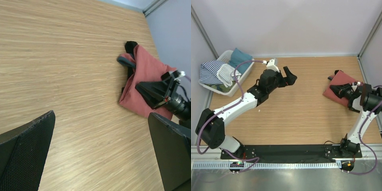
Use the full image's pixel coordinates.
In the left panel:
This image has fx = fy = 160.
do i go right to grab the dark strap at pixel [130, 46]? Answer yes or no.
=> yes
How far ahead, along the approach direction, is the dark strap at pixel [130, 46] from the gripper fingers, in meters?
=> 0.395 m
